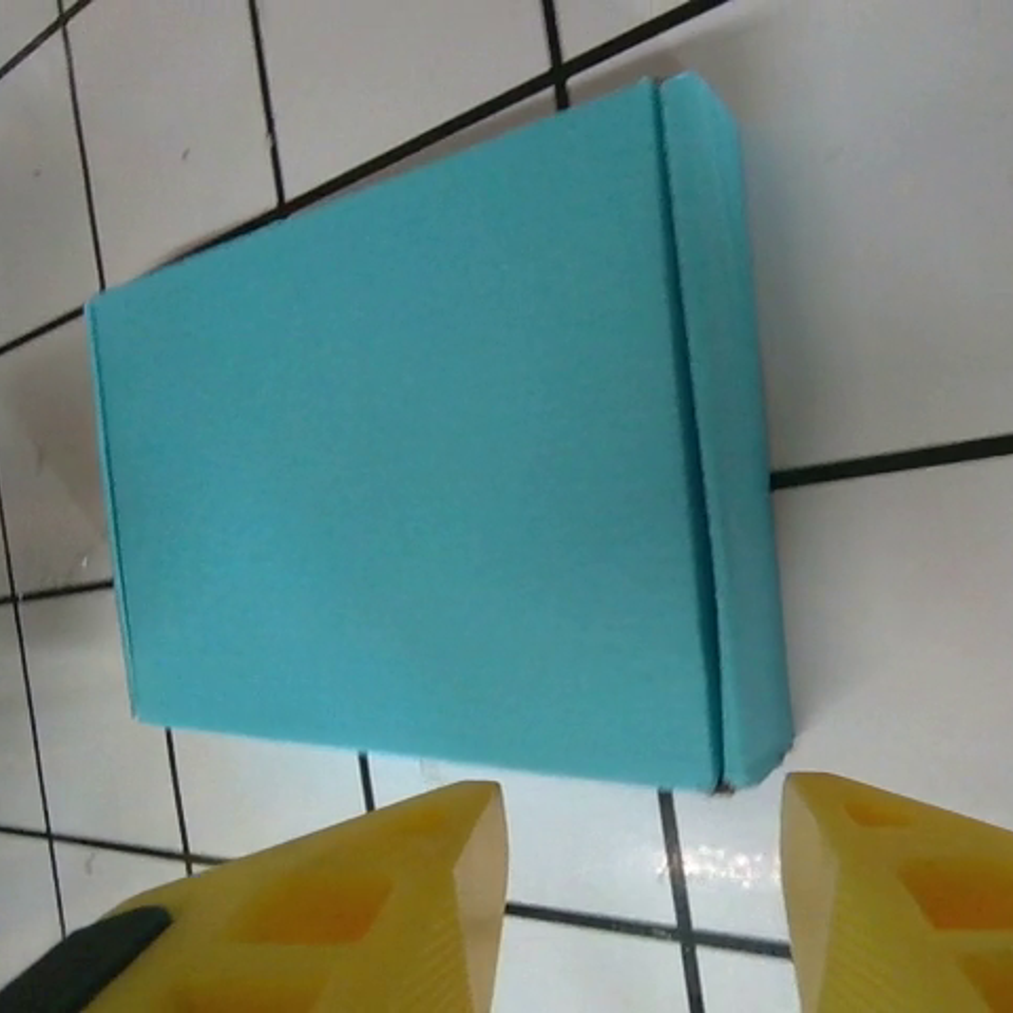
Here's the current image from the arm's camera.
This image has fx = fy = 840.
<question>the box how wide
a) 15.4 inches b) 8.8 inches c) 5.0 inches</question>
<answer>c</answer>
<question>Compute the depth of the box in camera coordinates.
a) 7.1 inches b) 22.8 inches c) 12.7 inches</question>
<answer>a</answer>
